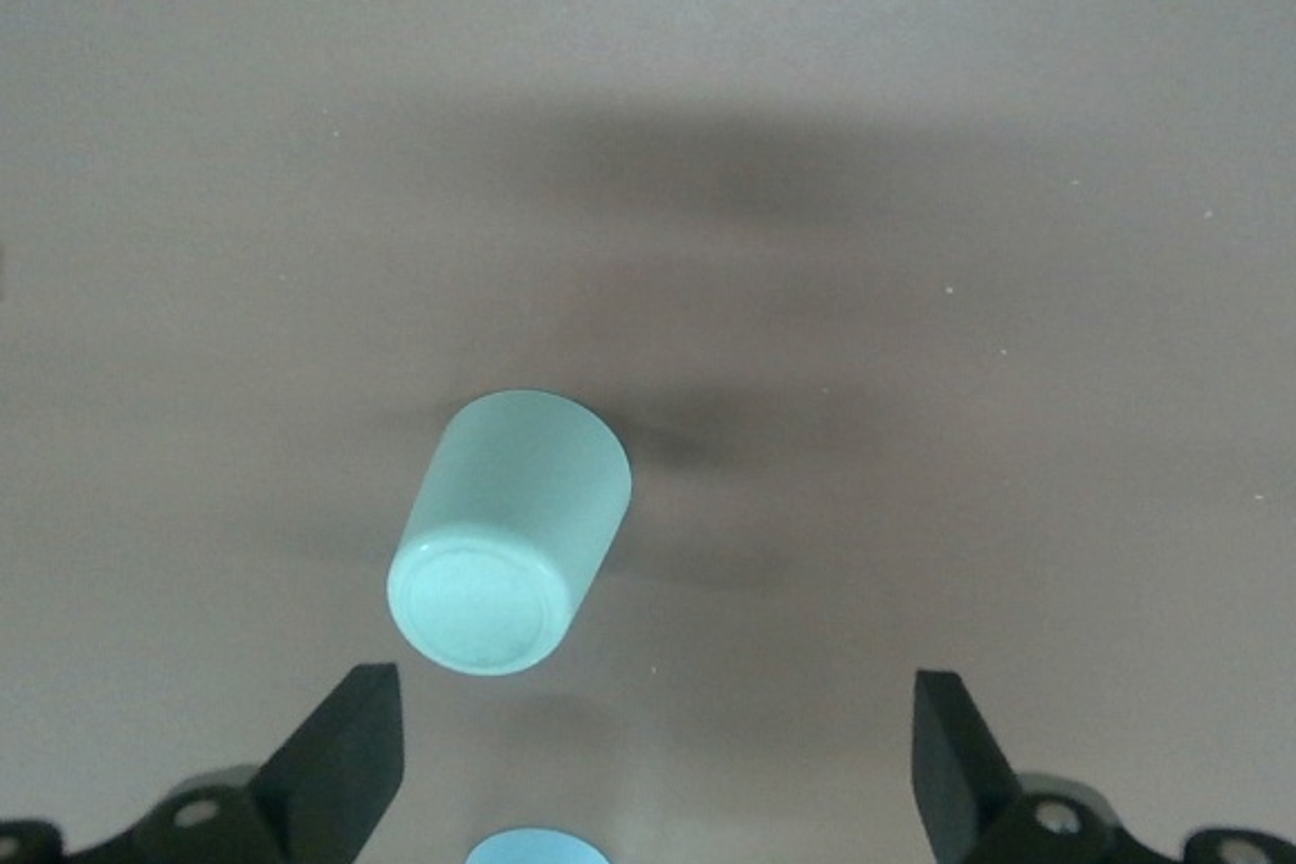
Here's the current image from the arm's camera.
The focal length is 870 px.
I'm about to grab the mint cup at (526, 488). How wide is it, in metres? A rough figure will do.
0.06 metres
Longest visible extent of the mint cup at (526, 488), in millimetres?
100 millimetres
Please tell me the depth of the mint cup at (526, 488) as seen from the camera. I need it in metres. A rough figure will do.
0.28 metres
